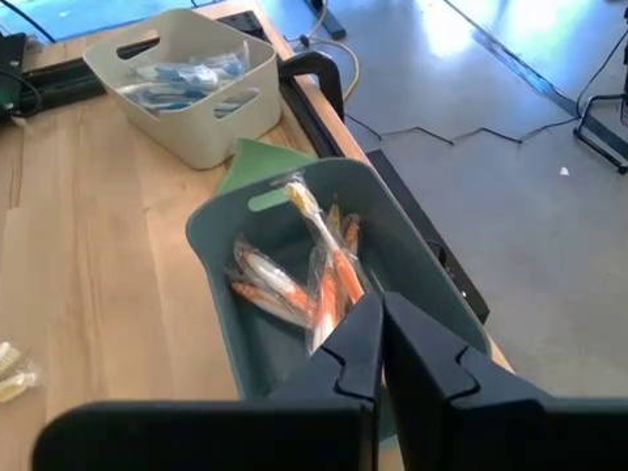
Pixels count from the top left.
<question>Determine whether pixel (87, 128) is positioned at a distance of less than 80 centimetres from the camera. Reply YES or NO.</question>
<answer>YES</answer>
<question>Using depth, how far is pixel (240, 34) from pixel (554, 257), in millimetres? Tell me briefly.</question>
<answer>The distance of pixel (240, 34) from pixel (554, 257) is about 1221 millimetres.</answer>
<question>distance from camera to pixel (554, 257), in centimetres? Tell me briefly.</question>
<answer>Relative to the camera, pixel (554, 257) sits at a depth of 129.5 centimetres.</answer>
